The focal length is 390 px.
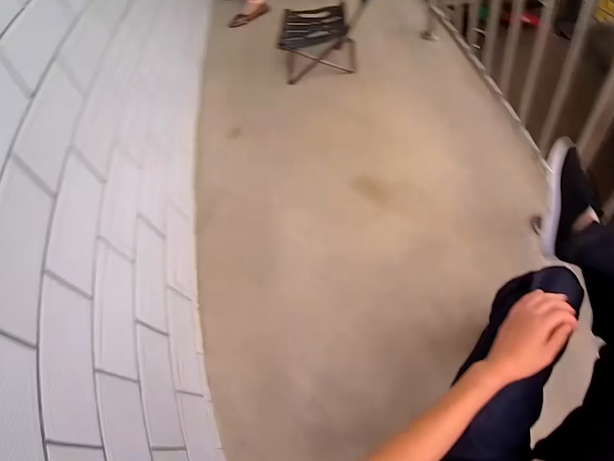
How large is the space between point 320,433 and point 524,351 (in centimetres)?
69.8

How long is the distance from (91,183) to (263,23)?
1555 millimetres

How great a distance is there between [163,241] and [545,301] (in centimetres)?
96.8

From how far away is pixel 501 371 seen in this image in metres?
0.40

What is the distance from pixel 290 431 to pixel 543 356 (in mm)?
742

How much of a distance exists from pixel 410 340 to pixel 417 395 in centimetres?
15.4

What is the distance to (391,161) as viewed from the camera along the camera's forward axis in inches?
49.24

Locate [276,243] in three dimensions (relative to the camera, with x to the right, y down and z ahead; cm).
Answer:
(-8.9, 3.9, 114.3)

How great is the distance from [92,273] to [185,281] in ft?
1.36

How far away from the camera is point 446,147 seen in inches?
48.84

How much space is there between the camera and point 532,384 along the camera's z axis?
42.2 cm

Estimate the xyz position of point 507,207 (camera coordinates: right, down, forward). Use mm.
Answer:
(624, -69, 1106)

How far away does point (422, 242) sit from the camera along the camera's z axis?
1.11m

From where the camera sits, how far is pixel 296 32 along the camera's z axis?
1.56 m

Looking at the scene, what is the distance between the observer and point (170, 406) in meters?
0.82

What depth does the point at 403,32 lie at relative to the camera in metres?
1.59

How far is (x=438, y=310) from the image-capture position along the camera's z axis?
102.0 centimetres

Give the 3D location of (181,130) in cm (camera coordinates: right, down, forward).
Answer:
(-45.4, -33.4, 128.7)
